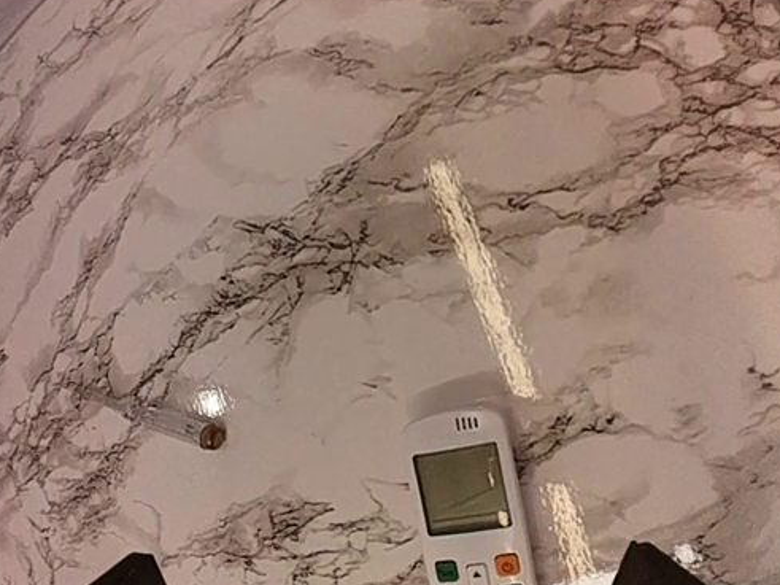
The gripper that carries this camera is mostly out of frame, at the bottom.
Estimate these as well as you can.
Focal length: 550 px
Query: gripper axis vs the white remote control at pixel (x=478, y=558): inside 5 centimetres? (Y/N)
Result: N.
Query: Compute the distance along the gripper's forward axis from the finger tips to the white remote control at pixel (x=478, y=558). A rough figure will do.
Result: ~8 centimetres.
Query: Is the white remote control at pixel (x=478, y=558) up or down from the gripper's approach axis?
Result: Down.
